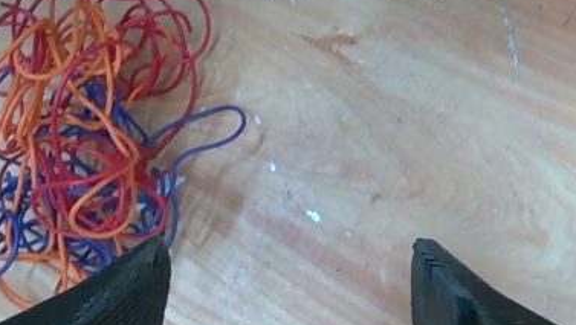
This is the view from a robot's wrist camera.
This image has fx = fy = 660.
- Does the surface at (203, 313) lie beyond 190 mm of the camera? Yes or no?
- Yes.
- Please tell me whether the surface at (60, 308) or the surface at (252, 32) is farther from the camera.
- The surface at (252, 32).
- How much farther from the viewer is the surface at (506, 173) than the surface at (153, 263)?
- 114 mm.
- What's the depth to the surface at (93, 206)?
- 270 mm.
